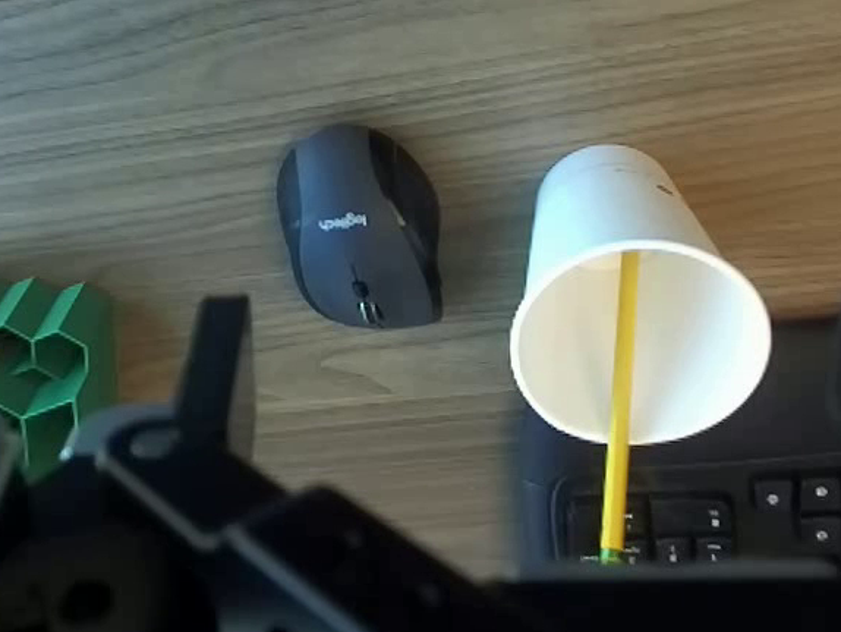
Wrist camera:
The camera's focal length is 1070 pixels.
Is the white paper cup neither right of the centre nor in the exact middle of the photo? no
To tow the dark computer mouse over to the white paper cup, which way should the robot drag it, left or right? right
